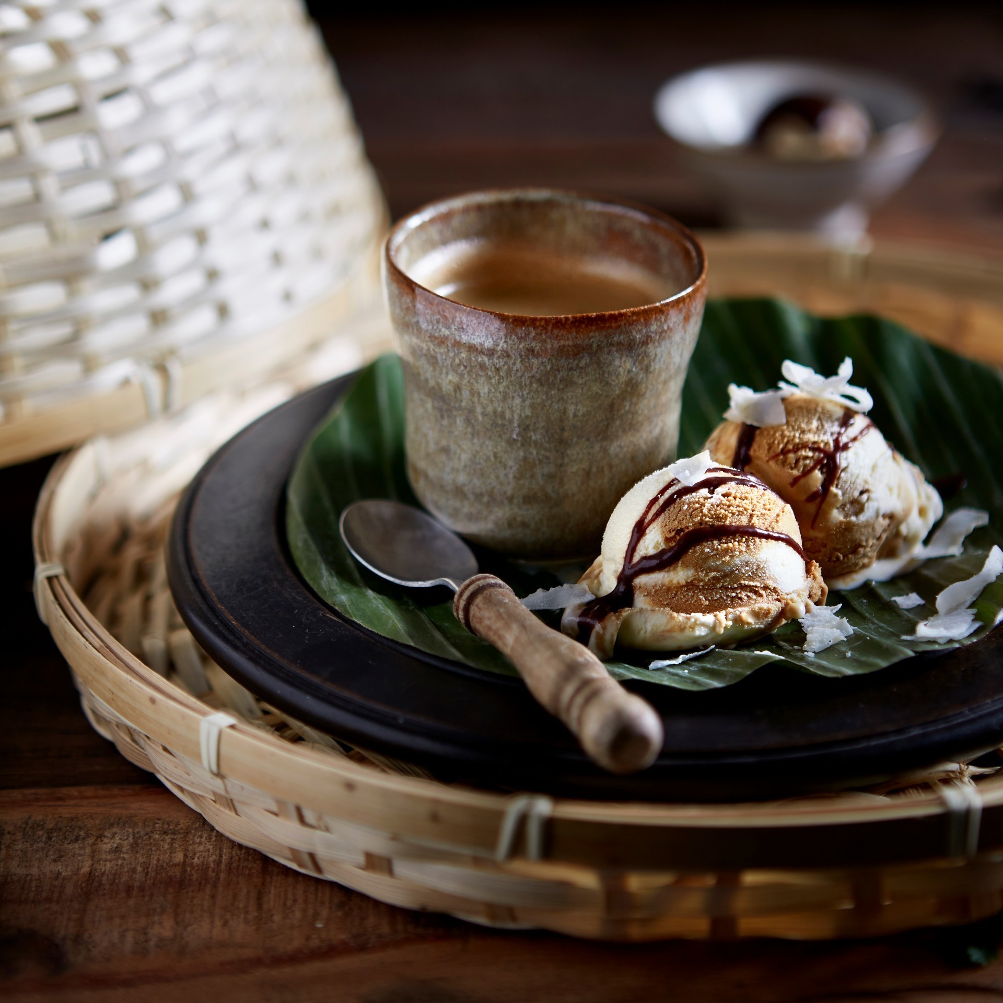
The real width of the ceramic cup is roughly 3.5 inches.
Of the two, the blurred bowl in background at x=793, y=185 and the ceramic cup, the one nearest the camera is the ceramic cup.
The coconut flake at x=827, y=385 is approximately 0.5 inches in width.
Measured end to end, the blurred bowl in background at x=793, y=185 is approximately 4.3 inches.
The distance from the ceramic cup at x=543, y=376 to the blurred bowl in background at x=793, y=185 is 11.6 inches.
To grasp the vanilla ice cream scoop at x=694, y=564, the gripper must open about 2.2 inches.
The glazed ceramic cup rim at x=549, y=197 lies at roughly 16.5 inches from the camera.
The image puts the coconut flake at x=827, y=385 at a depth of 15.3 inches.
